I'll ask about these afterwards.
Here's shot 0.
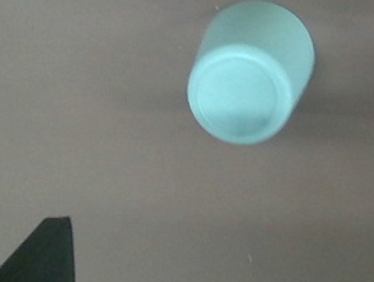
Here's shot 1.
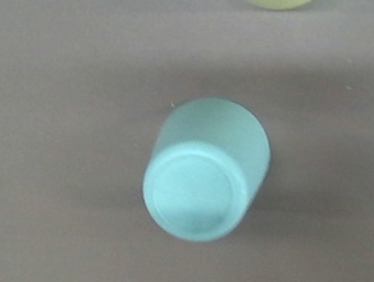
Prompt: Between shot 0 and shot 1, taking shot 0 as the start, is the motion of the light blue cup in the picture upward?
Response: no

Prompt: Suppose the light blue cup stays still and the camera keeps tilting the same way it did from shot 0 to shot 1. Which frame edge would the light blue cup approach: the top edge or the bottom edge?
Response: the bottom edge

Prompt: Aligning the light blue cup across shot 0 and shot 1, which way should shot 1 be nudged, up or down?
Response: up

